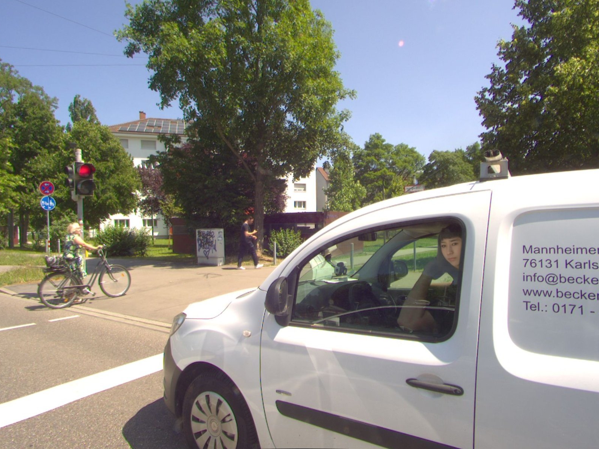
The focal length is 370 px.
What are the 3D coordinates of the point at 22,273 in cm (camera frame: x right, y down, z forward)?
(-854, 146, 1133)

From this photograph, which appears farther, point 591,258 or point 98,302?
point 98,302

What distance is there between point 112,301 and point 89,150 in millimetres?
25066

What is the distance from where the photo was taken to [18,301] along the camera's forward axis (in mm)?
8133

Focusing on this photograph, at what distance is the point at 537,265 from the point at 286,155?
48.0ft

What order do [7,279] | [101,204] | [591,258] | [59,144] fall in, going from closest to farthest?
[591,258] < [7,279] < [101,204] < [59,144]

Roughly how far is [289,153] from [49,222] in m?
24.9

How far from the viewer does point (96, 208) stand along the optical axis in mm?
29314

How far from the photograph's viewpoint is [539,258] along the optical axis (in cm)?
147

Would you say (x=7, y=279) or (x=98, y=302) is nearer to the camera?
(x=98, y=302)

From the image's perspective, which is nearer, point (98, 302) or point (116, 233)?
point (98, 302)

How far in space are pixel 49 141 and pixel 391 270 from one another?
3962 centimetres

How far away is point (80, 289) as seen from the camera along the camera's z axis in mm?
7796

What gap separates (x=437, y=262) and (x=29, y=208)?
4158 cm

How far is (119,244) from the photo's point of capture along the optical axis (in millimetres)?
19733

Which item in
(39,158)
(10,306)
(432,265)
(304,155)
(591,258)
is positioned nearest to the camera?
(591,258)

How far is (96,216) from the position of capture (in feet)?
99.9

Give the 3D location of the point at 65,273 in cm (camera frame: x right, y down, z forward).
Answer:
(-489, 99, 768)

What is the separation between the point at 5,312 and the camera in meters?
7.07

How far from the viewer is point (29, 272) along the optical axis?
37.2 feet

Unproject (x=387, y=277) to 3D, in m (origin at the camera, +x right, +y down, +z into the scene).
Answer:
(0.81, 0.47, 3.36)

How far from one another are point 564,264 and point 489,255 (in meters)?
0.26

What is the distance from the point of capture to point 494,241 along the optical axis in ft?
5.04
